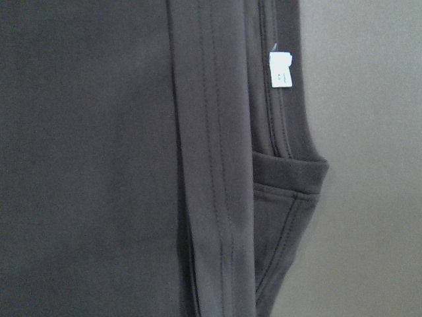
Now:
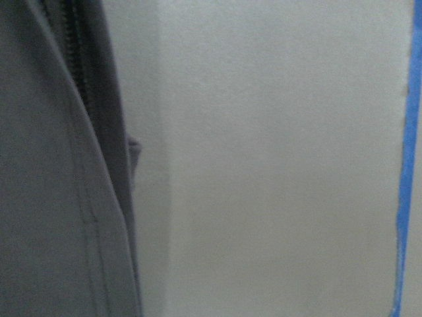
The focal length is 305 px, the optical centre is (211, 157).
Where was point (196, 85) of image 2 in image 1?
[367, 115]
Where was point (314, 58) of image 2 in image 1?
out of view
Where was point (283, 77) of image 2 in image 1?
out of view
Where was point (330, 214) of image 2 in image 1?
out of view
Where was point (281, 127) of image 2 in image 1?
out of view
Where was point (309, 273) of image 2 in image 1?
out of view
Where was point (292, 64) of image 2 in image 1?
out of view
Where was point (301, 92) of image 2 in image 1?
out of view
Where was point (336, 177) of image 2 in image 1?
out of view
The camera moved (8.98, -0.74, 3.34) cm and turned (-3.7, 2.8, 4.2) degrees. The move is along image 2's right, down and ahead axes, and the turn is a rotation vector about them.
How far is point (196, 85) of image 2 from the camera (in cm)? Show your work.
Same point in image 1: (367, 115)
Lens distortion: small
With the camera's turn undone = (367, 115) rotated by (3.7, -2.8, -4.2) degrees = (346, 85)
Parallax in x = 346 - 196 = 150 px
Pixels from centre = 346 - 211 = 135 px
Depth = (focal length * move right - pixels from centre * move ahead) / parallax = (305 * 8.98 - 135 * 3.34) / 150 = (2738.9 - 450.9) / 150 = 2288 / 150 = 15.3 cm
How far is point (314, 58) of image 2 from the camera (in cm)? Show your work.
Same point in image 1: out of view, so can't triangulate
Depth: about 16.7 cm
